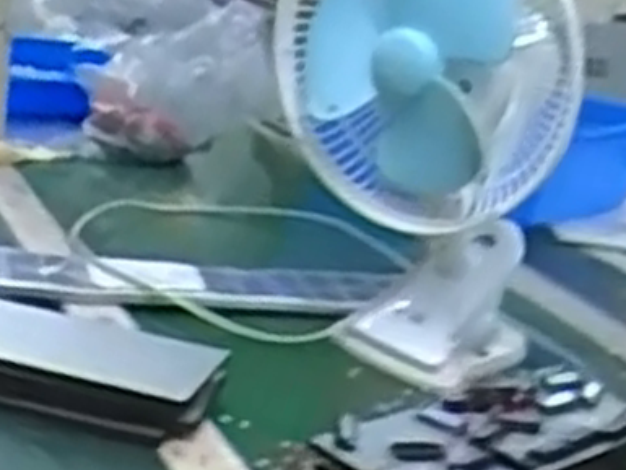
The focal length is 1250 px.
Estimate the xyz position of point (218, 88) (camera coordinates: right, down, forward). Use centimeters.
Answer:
(-9.8, -15.2, 129.9)

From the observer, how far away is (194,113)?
1.32m

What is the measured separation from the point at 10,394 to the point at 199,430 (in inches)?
4.13

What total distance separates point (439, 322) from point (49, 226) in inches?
13.42

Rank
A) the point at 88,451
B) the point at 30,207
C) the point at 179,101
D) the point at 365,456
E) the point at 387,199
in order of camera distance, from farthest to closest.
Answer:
the point at 179,101, the point at 30,207, the point at 387,199, the point at 88,451, the point at 365,456

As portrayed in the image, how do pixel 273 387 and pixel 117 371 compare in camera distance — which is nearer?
pixel 117 371

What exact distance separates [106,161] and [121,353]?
565mm

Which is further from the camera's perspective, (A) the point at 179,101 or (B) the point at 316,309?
(A) the point at 179,101

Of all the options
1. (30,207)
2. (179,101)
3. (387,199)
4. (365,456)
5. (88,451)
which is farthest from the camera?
(179,101)

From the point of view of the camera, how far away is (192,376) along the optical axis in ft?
2.29

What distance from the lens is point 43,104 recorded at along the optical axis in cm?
137.4

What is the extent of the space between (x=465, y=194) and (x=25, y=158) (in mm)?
552

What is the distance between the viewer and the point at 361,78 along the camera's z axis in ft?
2.63

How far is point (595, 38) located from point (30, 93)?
31.92 inches

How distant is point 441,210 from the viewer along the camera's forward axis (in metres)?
0.81

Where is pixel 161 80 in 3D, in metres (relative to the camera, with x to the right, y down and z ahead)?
(-0.159, -0.163, 1.313)

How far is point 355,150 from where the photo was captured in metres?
0.84

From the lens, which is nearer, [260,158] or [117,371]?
[117,371]

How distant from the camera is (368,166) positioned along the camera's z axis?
84.2 cm

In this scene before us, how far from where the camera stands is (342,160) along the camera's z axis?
85.2 centimetres

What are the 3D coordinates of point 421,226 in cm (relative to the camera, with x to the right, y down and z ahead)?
(7.0, -0.5, 81.0)

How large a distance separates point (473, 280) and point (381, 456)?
0.937 feet

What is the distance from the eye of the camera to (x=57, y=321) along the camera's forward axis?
76.0cm
